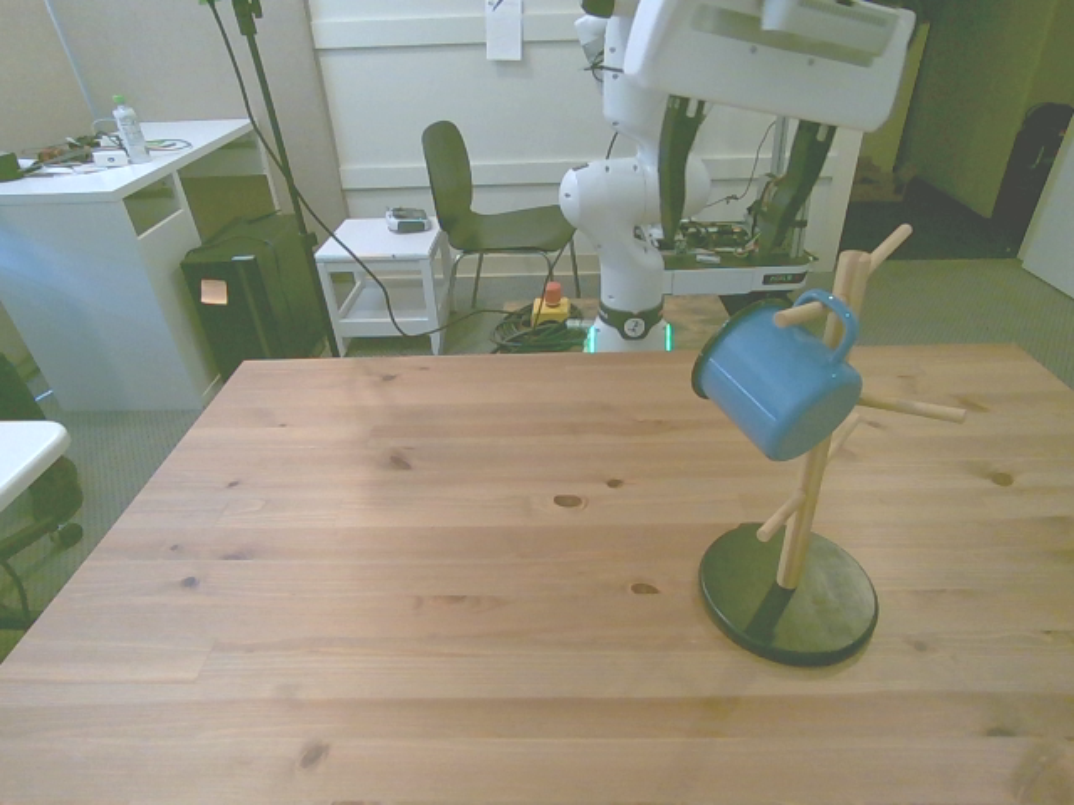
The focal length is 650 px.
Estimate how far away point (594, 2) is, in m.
0.828
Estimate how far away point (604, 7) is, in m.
0.836
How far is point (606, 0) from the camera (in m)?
0.824
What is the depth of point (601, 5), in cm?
83.3
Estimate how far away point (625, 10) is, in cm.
84.8
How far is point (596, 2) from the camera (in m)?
0.828
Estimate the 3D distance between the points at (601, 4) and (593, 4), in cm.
1.1
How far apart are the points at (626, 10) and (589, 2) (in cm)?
5.2
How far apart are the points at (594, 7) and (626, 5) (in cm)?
4.1
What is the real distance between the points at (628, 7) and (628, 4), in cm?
0.7
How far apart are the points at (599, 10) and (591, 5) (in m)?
0.015
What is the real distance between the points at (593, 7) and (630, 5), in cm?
4.7
